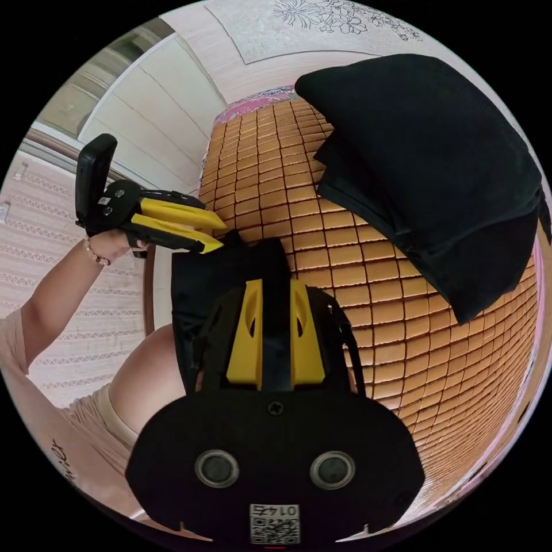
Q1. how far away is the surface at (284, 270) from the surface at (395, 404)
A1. 22.3 centimetres

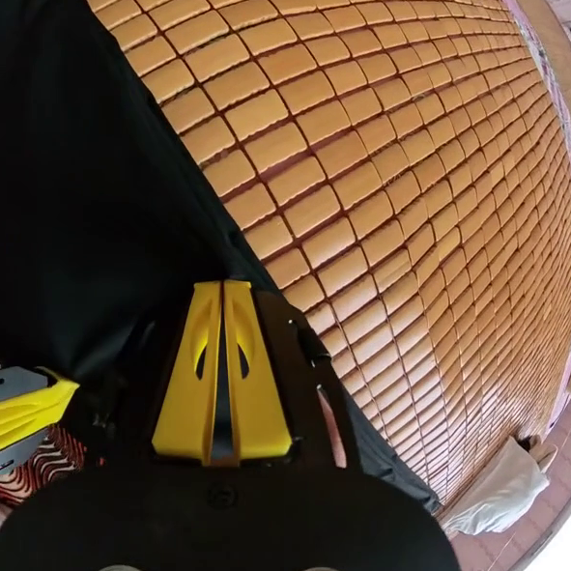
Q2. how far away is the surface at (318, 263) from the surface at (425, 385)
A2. 19.8 centimetres

